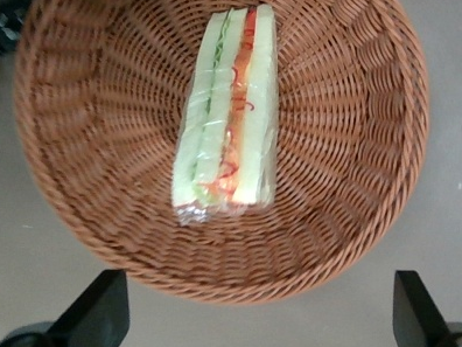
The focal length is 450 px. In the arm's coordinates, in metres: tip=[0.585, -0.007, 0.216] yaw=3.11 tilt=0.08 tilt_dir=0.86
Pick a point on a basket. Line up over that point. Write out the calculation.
Basket: at (120, 13)
Going straight down, the gripper lands at: (294, 140)
Offset right in the image ≈ -0.130 m
Offset up in the image ≈ 0.099 m
Image right, in the arm's axes = (cos(yaw), sin(yaw)) = (cos(3.11), sin(3.11)) = (-1.000, 0.032)
Image up, in the arm's axes = (-sin(yaw), cos(yaw)) = (-0.032, -1.000)
Move = offset right × image right + offset up × image up = -0.130 × (-1.000, 0.032) + 0.099 × (-0.032, -1.000) = (0.127, -0.103) m
Target = tip + move = (0.585, -0.007) + (0.127, -0.103) = (0.712, -0.110) m
Length of the move = √(0.127² + (-0.103)²) = 0.164 m
Lined up already (within 0.02 m)? 0.164 ≥ 0.02, so no
